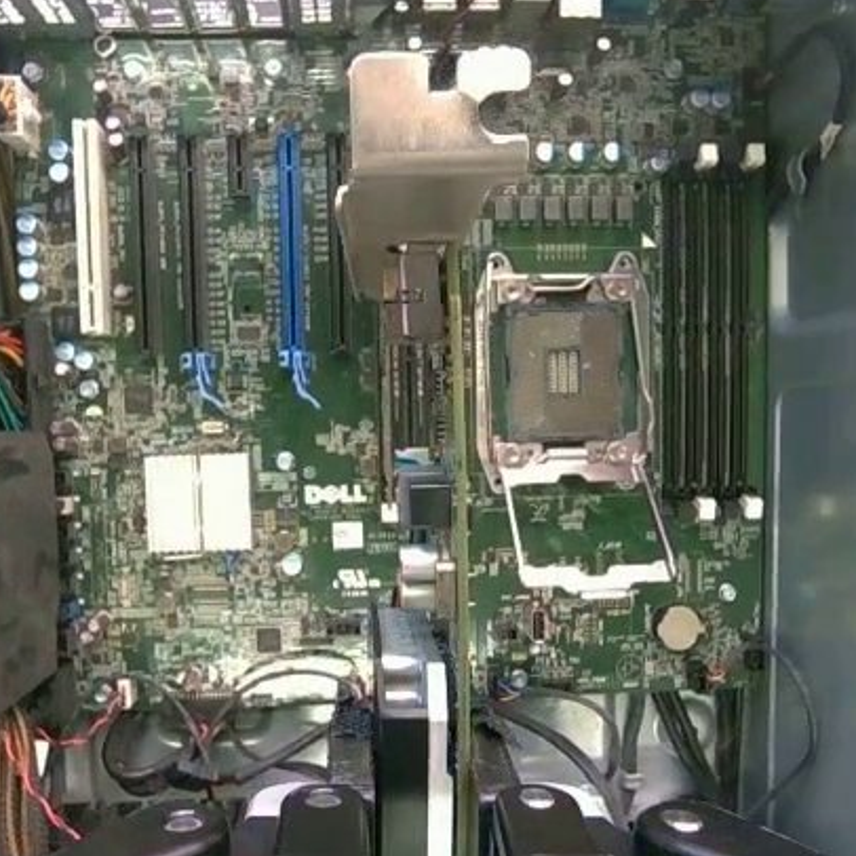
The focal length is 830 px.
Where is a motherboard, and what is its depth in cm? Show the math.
Pixel: (254, 420)
Opposite edges: (53, 345), (764, 330)
Size in pixels = sqrt((764 - 53)**2 + (345 - 330)**2) = 711 px
Physical size ~ 30.5 cm
Distance from the camera = focal length * physical size / size in pixels = 830 * 30.5 / 711 = 35.6 cm
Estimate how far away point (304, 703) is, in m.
0.37
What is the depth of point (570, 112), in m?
0.35
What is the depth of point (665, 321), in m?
0.36
